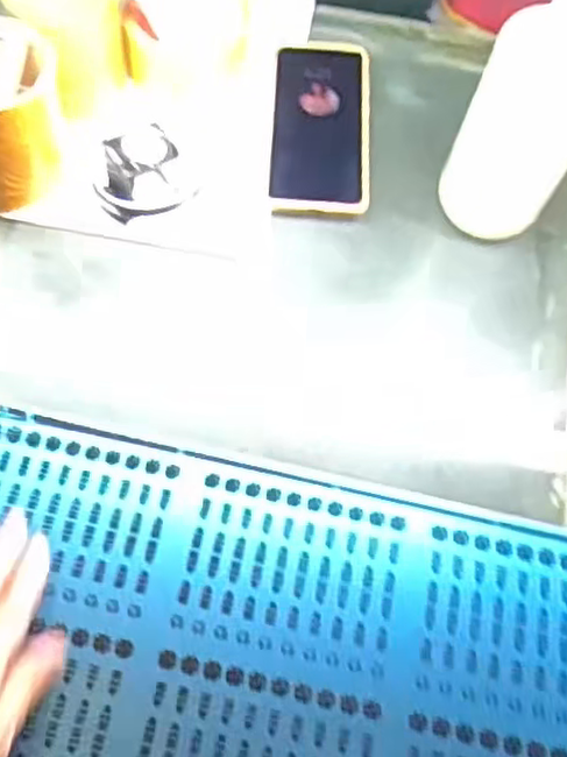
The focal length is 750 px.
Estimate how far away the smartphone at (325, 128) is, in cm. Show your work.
Edge pixels: (326, 42), (317, 214)
Actual span across the view ≈ 13.4 cm
Span in the image = √((326 − 317)² + (214 − 42)²) = 172 px
Distance = focal length × actual span / span in the image = 750 × 13.4 / 172 = 58.4 cm
